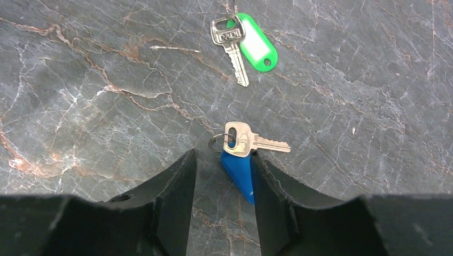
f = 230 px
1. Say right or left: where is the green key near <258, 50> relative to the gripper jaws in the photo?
right
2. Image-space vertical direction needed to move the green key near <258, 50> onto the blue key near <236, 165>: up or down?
down
